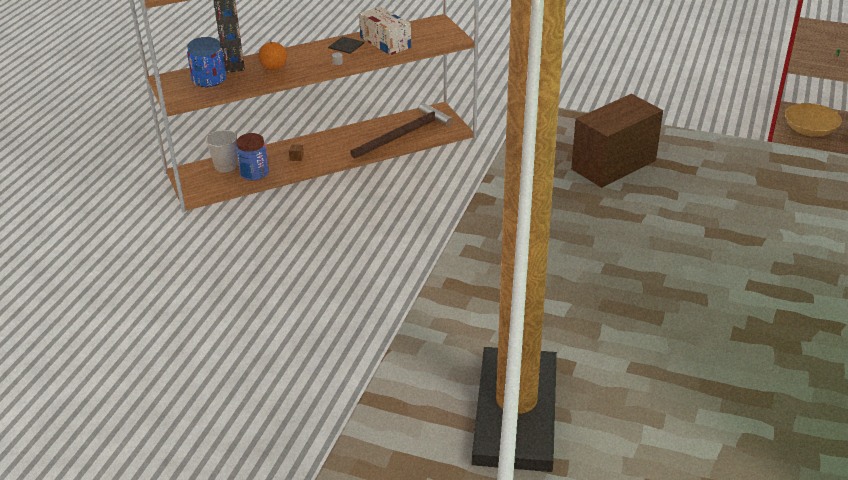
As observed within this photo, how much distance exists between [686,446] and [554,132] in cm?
25.6

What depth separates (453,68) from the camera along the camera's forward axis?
3058mm

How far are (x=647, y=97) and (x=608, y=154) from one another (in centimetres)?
206.9

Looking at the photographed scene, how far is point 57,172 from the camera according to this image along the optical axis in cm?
264.8

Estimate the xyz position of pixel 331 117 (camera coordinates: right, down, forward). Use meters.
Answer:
(-0.257, -0.340, 2.844)

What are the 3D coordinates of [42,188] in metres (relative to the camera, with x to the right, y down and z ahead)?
(-0.965, -0.130, 2.591)

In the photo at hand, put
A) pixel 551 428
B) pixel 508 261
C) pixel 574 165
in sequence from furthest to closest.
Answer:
pixel 574 165 → pixel 551 428 → pixel 508 261

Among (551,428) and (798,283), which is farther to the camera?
(798,283)

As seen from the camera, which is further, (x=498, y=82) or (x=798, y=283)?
(x=498, y=82)

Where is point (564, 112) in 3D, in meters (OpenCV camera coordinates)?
(0.143, -0.130, 1.041)

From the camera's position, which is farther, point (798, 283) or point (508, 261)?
point (798, 283)

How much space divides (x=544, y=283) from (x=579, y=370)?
138 millimetres

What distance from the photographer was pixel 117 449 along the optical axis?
1905mm

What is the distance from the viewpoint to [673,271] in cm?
83.8

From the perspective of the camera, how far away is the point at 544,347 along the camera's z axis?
769mm

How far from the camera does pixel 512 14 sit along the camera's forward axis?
0.529 meters

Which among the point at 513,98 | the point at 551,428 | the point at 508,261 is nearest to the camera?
the point at 513,98

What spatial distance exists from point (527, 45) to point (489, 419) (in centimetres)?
27.6

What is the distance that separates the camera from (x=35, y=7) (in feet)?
11.311

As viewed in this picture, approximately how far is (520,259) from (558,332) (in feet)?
1.065

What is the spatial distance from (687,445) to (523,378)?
0.123m

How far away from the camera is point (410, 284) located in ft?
7.442

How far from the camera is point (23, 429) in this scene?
194.8 centimetres
